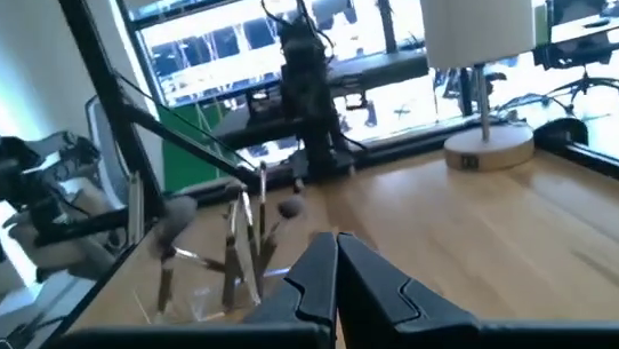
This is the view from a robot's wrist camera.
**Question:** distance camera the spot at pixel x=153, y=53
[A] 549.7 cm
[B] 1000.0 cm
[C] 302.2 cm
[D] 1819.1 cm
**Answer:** [C]

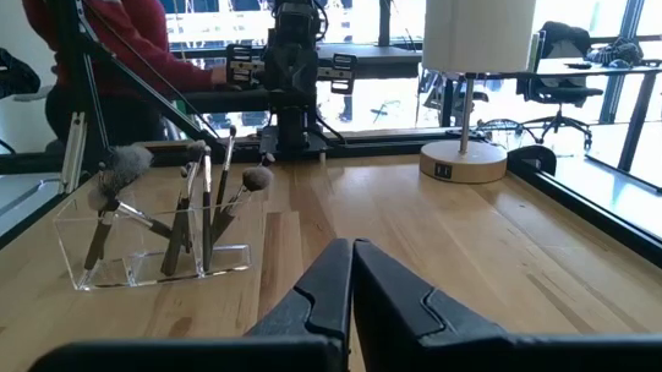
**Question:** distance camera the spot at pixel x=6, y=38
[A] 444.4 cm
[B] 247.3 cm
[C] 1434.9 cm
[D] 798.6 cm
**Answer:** [B]

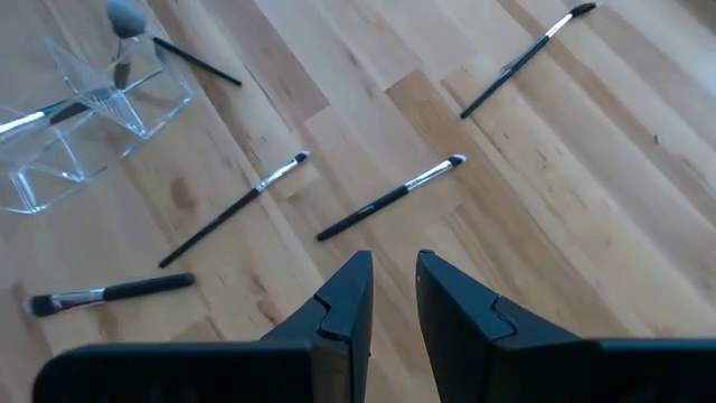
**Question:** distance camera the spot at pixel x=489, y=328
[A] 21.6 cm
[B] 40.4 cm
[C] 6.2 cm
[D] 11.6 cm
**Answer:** [C]

